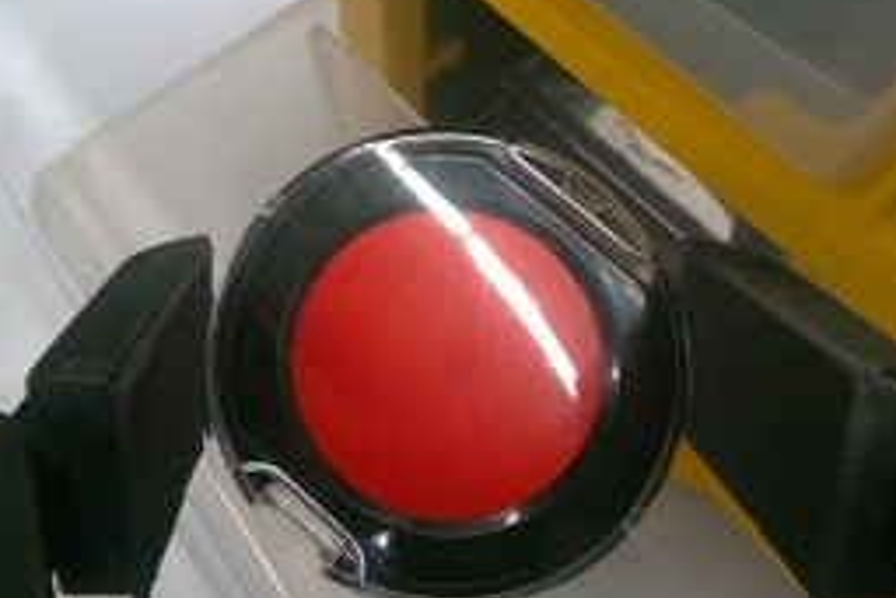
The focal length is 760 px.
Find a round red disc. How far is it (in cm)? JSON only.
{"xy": [446, 365], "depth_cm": 8.2}
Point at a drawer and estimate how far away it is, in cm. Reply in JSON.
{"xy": [155, 169], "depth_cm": 18.9}
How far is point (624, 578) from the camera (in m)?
0.21
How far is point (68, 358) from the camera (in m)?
0.07
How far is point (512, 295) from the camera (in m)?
0.08
